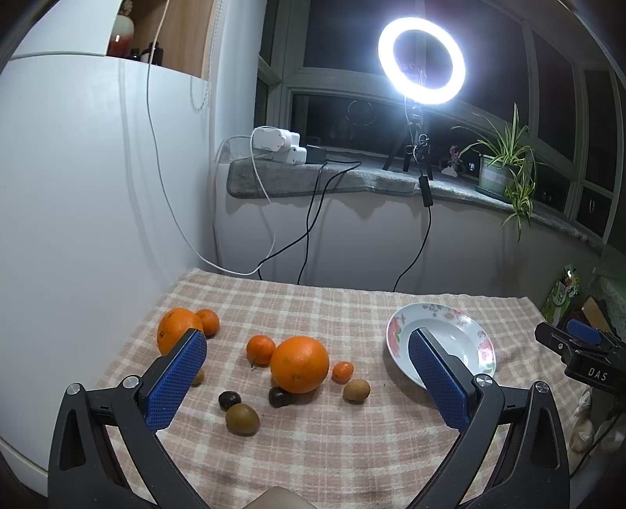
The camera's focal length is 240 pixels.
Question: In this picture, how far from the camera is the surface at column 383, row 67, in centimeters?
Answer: 44.2 cm from the camera.

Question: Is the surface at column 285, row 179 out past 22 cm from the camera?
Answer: Yes

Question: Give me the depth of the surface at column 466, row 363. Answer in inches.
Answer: It's roughly 10.8 in from the lens.

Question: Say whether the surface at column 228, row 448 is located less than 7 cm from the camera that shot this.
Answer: No

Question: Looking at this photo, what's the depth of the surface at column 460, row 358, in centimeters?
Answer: Approximately 28.7 cm.

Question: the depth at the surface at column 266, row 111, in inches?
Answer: Roughly 40.3 in.

